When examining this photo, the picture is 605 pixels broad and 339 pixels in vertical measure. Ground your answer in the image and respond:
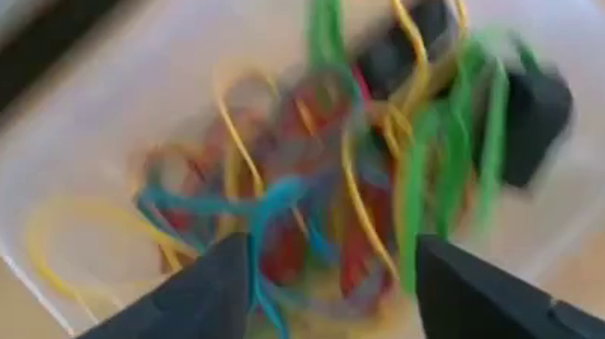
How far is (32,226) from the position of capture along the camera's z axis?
20.3cm

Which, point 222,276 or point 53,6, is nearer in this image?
point 222,276

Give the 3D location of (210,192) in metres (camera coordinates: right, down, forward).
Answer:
(-0.039, 0.010, 0.206)

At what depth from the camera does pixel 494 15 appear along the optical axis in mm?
224

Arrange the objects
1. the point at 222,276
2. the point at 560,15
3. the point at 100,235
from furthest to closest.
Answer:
1. the point at 560,15
2. the point at 100,235
3. the point at 222,276

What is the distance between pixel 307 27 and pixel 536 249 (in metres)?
0.138

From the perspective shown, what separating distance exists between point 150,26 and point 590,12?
0.197m

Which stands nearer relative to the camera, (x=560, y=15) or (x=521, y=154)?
(x=521, y=154)

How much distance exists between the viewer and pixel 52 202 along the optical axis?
0.205 metres

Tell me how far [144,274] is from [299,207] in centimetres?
7.4

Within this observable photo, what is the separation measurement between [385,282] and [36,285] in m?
0.147

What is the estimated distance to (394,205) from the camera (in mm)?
186

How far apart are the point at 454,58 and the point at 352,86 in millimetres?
41

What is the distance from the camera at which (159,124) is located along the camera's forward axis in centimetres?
21.0

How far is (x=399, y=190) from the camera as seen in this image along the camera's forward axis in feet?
0.610

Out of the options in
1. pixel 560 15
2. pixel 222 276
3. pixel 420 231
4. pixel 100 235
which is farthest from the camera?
pixel 560 15

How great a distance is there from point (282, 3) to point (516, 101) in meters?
0.106

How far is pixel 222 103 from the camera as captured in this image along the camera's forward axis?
21.2 centimetres

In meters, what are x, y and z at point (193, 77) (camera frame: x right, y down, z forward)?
(-0.048, -0.040, 0.213)

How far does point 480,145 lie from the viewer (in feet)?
0.624

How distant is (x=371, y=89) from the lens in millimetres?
202

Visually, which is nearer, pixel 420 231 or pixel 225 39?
pixel 420 231

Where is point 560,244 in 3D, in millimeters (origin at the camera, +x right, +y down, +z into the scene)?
(111, 33, 216)
